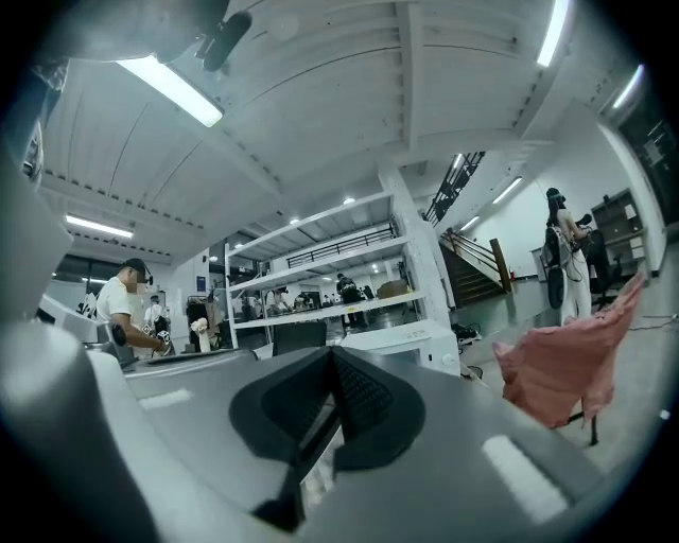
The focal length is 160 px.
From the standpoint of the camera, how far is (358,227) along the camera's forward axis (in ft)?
6.01

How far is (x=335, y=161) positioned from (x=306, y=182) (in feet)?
1.74

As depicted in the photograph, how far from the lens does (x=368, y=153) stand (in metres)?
1.88

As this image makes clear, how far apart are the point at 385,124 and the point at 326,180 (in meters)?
1.08

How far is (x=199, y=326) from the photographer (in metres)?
0.93

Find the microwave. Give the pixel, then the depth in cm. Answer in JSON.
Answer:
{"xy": [405, 338], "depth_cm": 54.6}

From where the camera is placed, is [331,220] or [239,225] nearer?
[331,220]

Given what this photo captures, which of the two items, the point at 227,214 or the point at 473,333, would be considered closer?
the point at 473,333

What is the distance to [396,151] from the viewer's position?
69.59 inches

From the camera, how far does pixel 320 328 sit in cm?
109.6

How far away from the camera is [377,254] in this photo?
1.49 metres

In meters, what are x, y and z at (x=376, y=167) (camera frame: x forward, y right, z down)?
(1.915, 0.513, -1.405)

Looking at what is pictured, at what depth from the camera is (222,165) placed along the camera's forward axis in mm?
1573

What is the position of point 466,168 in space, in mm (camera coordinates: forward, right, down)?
(3055, 3303, -2656)

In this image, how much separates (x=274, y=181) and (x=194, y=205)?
1.46 meters

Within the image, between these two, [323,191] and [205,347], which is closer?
[205,347]

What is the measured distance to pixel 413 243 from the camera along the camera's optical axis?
113.6 cm

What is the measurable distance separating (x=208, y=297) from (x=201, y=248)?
1589mm
